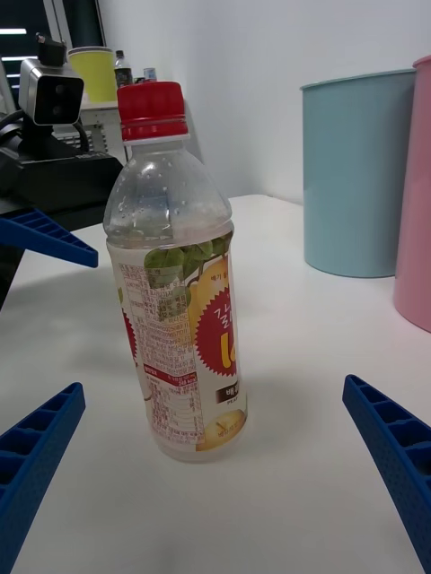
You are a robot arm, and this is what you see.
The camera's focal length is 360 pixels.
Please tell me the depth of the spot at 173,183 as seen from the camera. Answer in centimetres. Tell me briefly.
Roughly 15.9 cm.
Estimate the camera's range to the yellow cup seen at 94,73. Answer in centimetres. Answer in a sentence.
I'd estimate 147.7 cm.
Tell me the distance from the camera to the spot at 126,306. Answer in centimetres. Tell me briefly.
Roughly 18.7 cm from the viewpoint.
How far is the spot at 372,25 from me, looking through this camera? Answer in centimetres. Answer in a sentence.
It's 54.1 cm away.
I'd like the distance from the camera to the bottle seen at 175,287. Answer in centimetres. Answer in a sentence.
I'd estimate 16.8 cm.
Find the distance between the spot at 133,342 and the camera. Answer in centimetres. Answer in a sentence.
Its depth is about 19.7 cm.
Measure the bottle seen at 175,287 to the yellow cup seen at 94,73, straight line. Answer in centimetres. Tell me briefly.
Estimated: 166.9 cm.
